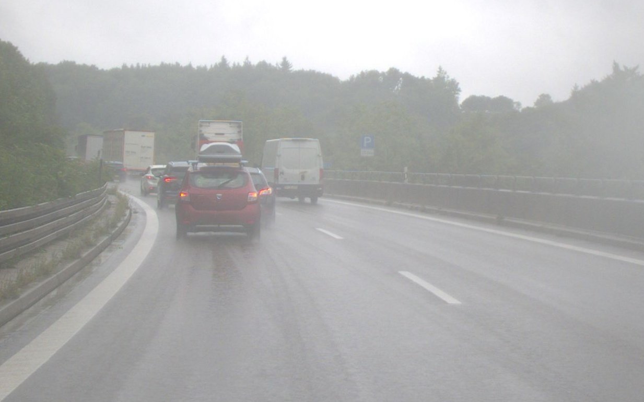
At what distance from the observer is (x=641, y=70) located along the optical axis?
244 ft

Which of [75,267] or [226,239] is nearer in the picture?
[75,267]

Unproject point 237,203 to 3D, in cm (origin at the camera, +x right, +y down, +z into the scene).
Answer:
(-165, 6, 3507)

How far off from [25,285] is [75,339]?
3.42 m

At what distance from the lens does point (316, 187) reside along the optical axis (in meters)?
69.1

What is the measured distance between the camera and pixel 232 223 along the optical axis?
35.0 metres

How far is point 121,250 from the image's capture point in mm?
31643

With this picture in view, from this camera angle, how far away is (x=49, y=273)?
21601mm

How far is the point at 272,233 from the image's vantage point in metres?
35.1

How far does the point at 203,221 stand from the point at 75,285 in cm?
1269

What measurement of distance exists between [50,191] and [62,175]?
2.11m

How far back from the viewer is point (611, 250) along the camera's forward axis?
32.1 m

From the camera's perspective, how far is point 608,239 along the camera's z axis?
3595 cm

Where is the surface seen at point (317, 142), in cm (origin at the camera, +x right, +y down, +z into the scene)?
(-19, -227, 6926)

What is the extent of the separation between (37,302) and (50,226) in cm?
819

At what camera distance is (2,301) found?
1735 cm

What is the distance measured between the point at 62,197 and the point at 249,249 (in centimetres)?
654

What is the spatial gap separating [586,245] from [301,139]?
35.6m

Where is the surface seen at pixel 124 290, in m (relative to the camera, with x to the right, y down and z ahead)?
(-2.39, 1.07, 21.64)
